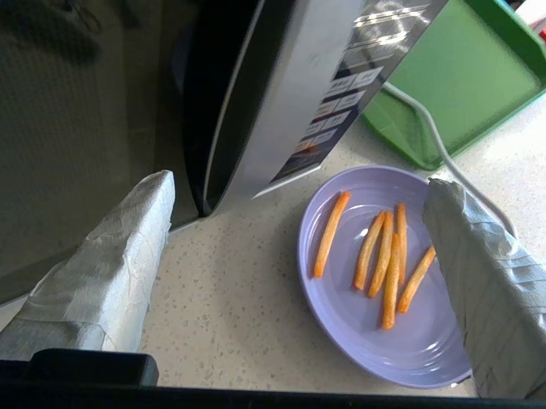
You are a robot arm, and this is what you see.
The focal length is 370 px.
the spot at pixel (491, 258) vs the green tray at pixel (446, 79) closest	the spot at pixel (491, 258)
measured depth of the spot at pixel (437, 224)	11.6 centimetres
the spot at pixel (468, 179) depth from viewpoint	41.5 centimetres
